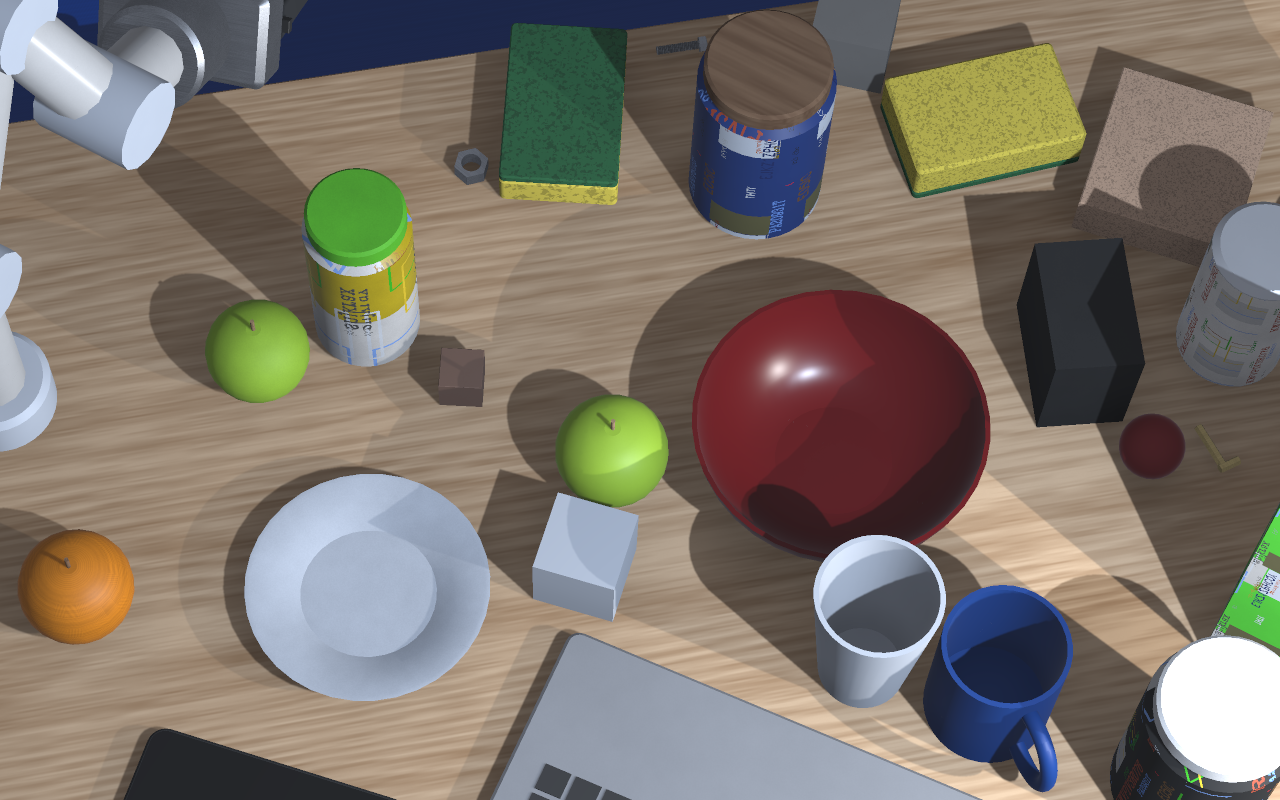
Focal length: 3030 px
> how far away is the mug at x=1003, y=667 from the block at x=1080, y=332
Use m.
0.20 m
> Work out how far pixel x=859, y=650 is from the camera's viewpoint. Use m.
1.67 m
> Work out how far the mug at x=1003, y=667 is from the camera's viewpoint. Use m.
1.78 m
